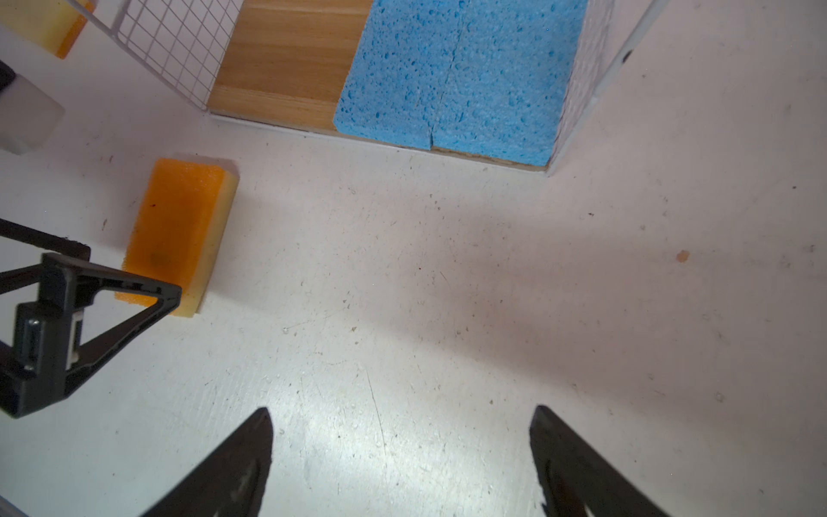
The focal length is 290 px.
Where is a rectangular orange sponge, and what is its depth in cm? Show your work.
Position in the image: (191, 191)
Edge pixels: (136, 221), (218, 247)
Span in the image = sqrt((218 - 136)^2 + (247 - 221)^2) = 86 px
Actual span ≈ 7.1 cm
Distance from the camera = focal length * actual span / span in the image = 290 * 7.1 / 86 = 23.9 cm
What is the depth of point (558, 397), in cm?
18.0
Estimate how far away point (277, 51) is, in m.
0.254
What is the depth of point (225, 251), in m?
0.247
